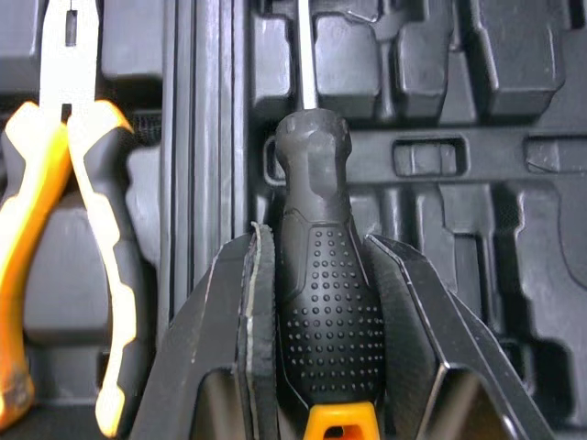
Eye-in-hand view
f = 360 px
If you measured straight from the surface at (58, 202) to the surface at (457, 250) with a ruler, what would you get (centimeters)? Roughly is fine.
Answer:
13 centimeters.
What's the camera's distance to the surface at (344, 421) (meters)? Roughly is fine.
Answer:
0.07 meters.
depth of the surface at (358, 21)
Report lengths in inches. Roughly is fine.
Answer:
5 inches.
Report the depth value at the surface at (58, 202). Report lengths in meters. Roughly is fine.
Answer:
0.12 meters.
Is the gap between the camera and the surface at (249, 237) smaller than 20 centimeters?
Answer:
Yes.
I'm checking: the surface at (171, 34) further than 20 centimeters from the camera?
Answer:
No.
